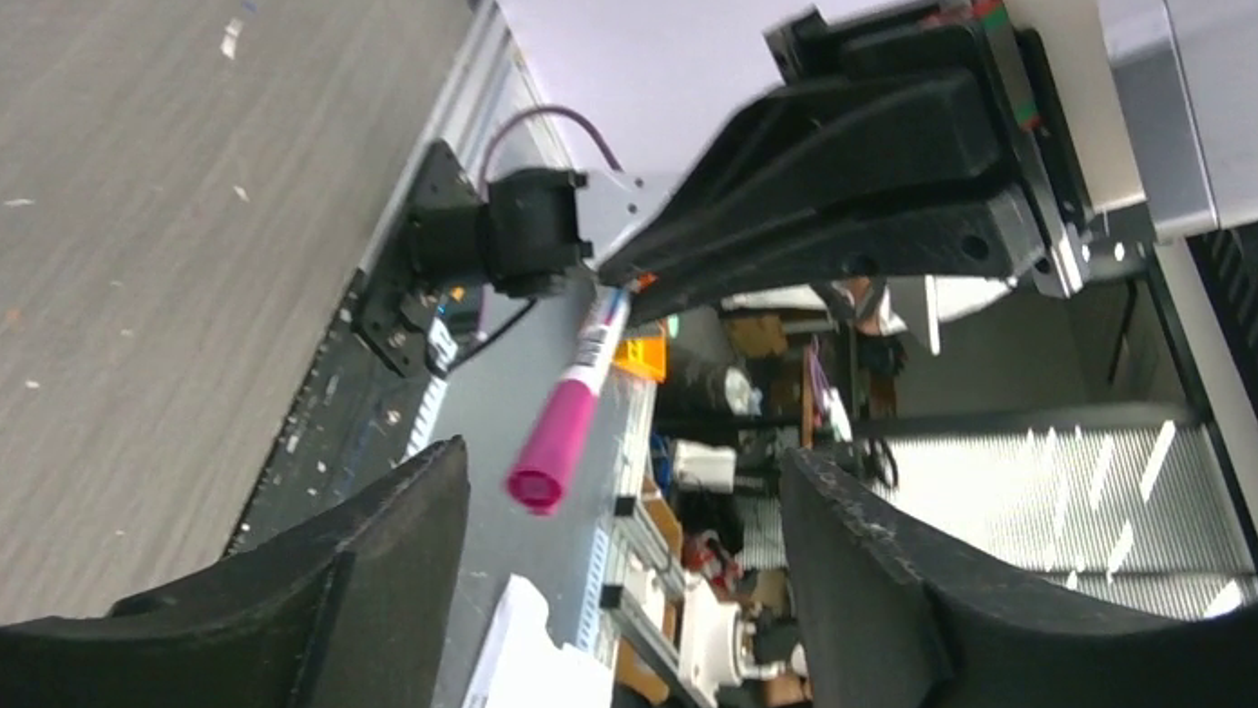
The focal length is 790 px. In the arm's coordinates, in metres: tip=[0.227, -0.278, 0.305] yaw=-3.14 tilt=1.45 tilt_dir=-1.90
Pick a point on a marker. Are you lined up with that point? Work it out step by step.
Marker: pixel (540, 478)
Going straight down, the gripper lands at: (557, 451)
Gap right in the picture: about -0.002 m
Gap up in the picture: about -0.006 m
Picture right, in the arm's axes = (cos(yaw), sin(yaw)) = (cos(-3.14), sin(-3.14)) = (-1.000, -0.002)
Picture up, in the arm's axes = (-sin(yaw), cos(yaw)) = (0.002, -1.000)
Move = gap right * picture right + gap up * picture up = -0.002 * (-1.000, -0.002) + (-0.006) * (0.002, -1.000) = (0.002, 0.006) m
Target = tip + move = (0.227, -0.278) + (0.002, 0.006) = (0.229, -0.272) m
Distance to move = sqrt(0.002^2 + 0.006^2) = 0.006 m
Lined up (within 0.02 m)? 0.006 < 0.02, so yes
